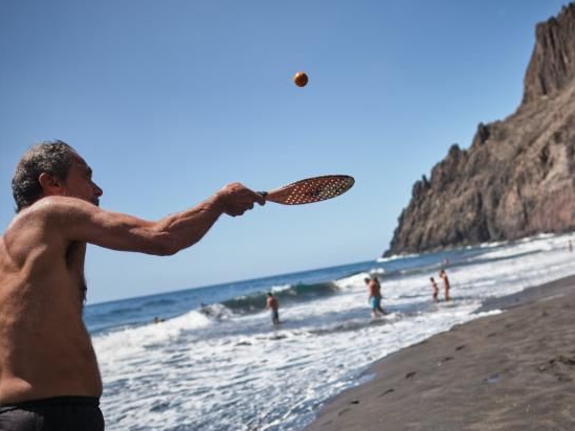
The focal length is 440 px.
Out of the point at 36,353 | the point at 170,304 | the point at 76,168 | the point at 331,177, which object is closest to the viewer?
the point at 36,353

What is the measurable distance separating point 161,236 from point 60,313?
47 centimetres

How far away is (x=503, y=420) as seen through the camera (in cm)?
313

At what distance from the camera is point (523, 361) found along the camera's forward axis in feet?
15.2

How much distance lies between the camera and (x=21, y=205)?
2040mm

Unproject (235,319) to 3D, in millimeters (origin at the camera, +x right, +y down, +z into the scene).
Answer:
(-2989, 6155, 26289)

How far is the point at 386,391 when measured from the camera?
16.8ft

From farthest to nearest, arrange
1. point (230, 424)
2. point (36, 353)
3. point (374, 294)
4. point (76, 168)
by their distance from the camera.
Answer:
point (374, 294)
point (230, 424)
point (76, 168)
point (36, 353)

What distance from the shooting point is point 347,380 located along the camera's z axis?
21.8 feet

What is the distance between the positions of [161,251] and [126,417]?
245 inches

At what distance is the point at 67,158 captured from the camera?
2075 mm

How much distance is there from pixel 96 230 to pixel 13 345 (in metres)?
0.50

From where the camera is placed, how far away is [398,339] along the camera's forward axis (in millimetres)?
9581

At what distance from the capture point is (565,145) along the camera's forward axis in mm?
60658

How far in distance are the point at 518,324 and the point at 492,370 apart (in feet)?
9.49

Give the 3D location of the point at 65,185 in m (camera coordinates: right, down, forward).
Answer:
(-0.94, -0.12, 2.03)

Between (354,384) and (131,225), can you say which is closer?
(131,225)

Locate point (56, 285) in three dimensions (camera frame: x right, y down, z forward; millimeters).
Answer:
(-874, 271, 1797)

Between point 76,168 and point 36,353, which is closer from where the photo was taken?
point 36,353

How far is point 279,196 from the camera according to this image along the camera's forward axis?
2.37m

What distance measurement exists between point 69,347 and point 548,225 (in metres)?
72.8

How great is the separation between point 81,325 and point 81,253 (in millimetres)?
320

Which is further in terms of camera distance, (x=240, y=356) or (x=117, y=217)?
(x=240, y=356)
